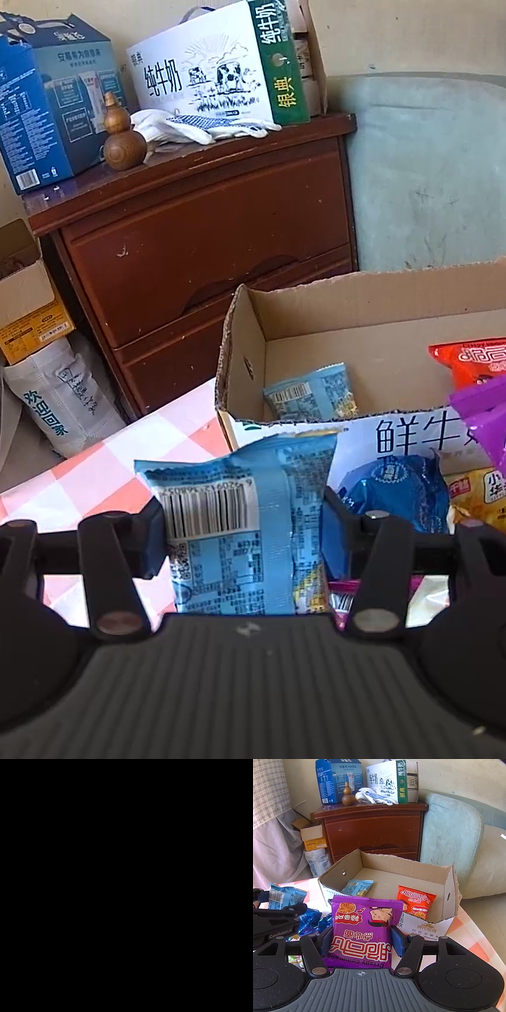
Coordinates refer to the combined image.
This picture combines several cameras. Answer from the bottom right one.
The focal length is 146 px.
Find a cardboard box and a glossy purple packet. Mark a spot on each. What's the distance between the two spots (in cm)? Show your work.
Cardboard box: pixel (401, 864), depth: about 40.0 cm
Glossy purple packet: pixel (362, 930), depth: about 12.3 cm
Offset in the image plane: about 16.0 cm
Depth offset = 40.0 - 12.3 = 27.7 cm
Total distance = sqrt(offset in the image plane^2 + depth offset^2) = sqrt(16.0^2 + 27.7^2) = 32.0 cm
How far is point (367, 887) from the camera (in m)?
0.364
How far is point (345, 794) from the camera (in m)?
0.491
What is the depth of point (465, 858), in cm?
36.8
